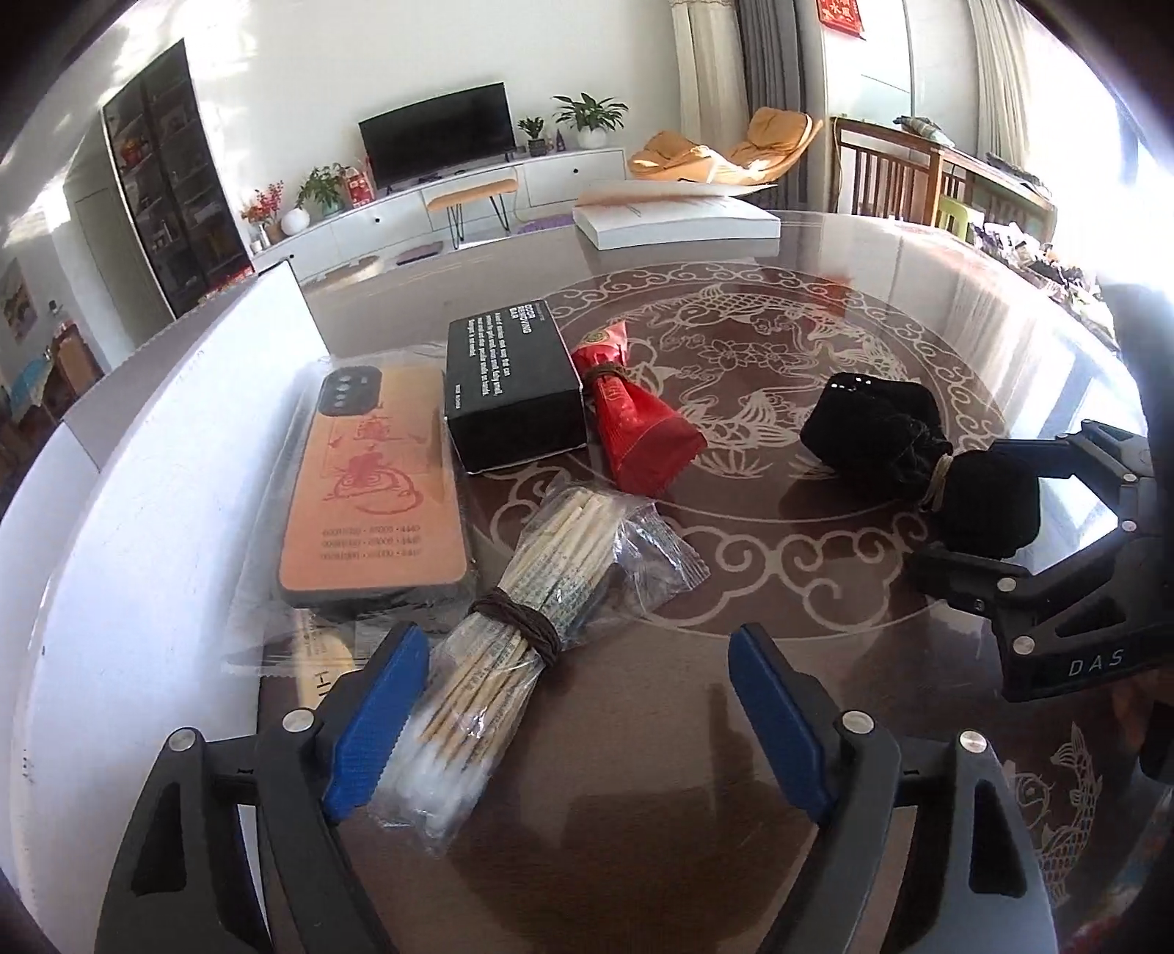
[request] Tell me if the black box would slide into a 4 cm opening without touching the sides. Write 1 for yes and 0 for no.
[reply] 0
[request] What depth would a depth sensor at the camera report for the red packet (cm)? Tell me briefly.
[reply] The depth is 16.7 cm.
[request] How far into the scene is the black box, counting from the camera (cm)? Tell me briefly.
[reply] Depth: 18.7 cm.
